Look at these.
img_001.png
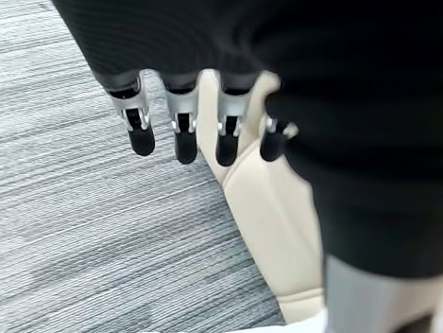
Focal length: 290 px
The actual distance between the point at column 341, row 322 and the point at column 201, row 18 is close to 7 cm.
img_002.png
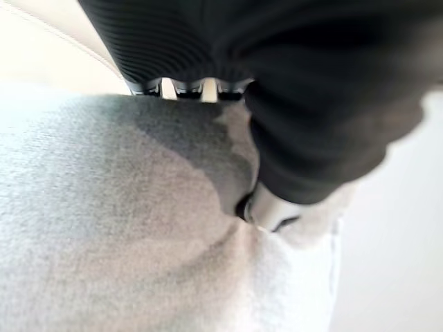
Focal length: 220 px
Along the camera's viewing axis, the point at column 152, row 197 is 10 cm out.
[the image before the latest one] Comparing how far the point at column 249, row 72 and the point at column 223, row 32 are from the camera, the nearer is the point at column 223, row 32.
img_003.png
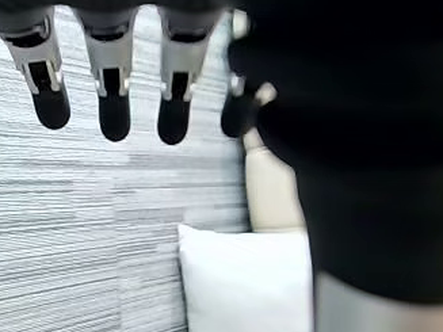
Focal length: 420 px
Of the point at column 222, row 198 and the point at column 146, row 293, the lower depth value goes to the point at column 146, row 293.
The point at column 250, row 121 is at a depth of 14 cm.
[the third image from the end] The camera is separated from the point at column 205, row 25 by 7 cm.
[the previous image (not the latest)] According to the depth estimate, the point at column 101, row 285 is 9 cm from the camera.
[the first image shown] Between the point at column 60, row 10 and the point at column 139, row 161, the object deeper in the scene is the point at column 139, row 161.
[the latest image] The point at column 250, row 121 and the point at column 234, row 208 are 85 cm apart.
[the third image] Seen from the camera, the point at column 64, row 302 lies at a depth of 66 cm.
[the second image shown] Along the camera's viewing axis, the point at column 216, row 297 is 10 cm out.
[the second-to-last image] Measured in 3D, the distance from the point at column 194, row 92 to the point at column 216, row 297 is 10 cm.
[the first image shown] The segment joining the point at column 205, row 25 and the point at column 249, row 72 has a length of 3 cm.
